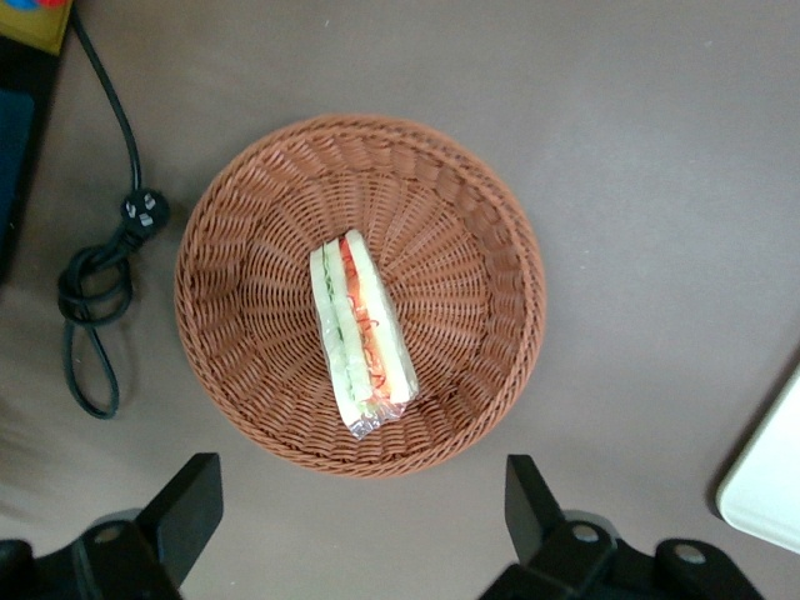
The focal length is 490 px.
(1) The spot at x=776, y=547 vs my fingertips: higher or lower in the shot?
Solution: lower
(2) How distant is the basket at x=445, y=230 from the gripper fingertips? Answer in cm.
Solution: roughly 26.9 cm
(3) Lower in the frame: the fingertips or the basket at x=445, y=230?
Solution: the fingertips
